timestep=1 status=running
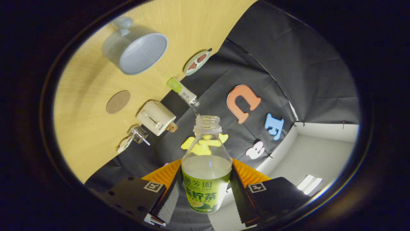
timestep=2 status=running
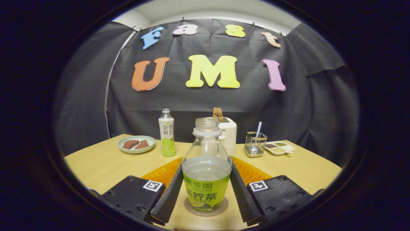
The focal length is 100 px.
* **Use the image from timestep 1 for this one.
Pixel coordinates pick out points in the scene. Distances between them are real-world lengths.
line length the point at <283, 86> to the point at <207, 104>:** 30.7 inches.
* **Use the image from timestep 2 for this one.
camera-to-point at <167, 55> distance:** 21.8 inches.
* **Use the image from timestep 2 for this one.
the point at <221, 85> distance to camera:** 22.6 inches.
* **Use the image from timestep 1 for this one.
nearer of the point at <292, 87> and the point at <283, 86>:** The point at <292, 87>.
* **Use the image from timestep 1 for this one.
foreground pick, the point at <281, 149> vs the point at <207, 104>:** The point at <207, 104>.
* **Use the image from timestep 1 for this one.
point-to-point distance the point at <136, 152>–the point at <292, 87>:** 62.3 inches.
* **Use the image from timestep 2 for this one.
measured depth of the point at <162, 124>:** 14.0 inches.
